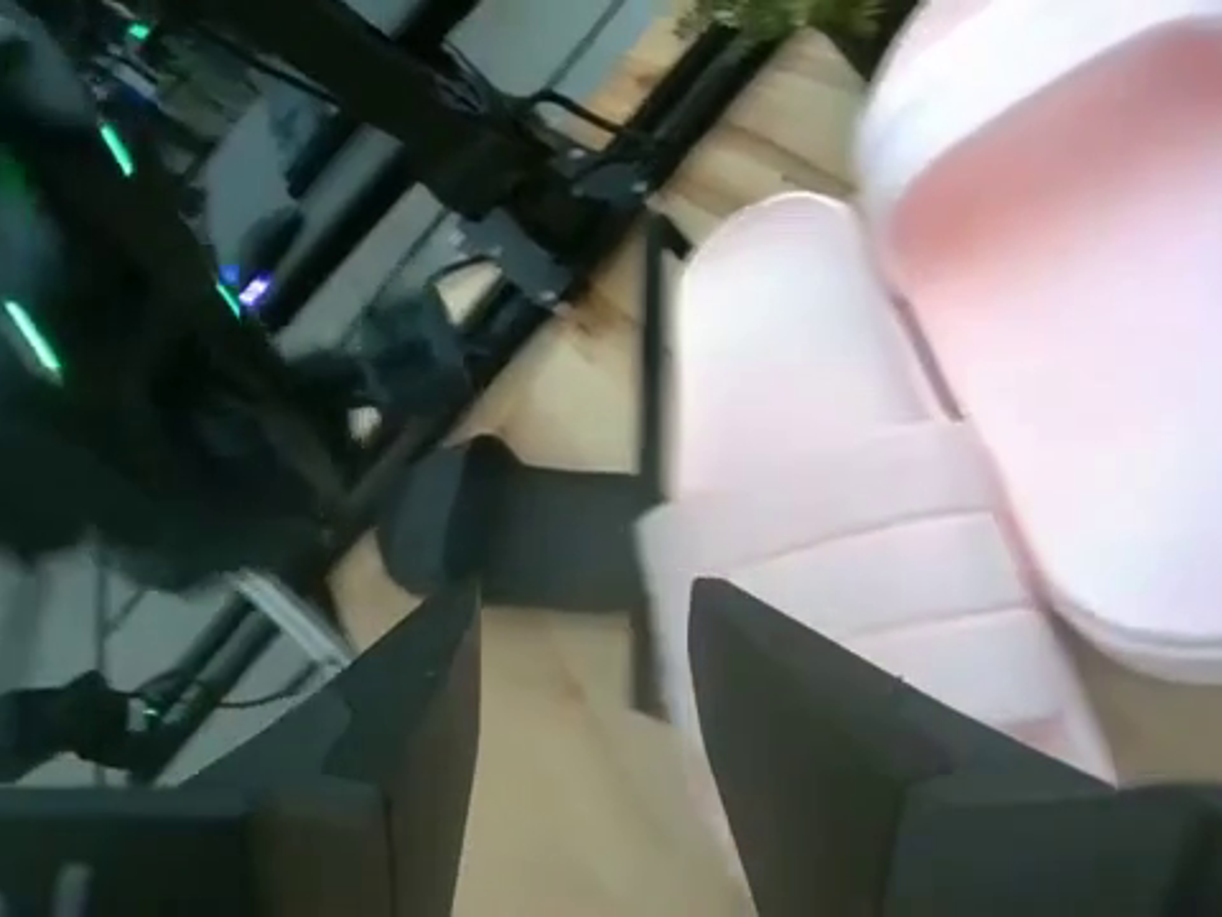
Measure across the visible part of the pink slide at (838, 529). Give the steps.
Actual span ~ 9.3 cm
Endpoints: (651, 610), (986, 467)
Span in pixels = sqrt((986 - 651)**2 + (610 - 467)**2) = 364 px
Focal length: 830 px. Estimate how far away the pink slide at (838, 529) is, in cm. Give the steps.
Depth = focal length * actual span / span in pixels = 830 * 9.3 / 364 = 21.2 cm
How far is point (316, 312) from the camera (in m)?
1.02
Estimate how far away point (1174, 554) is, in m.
0.18
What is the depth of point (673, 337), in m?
0.31
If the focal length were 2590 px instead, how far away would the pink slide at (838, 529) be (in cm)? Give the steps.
Depth = focal length * actual span / span in pixels = 2590 * 9.3 / 364 = 66.2 cm
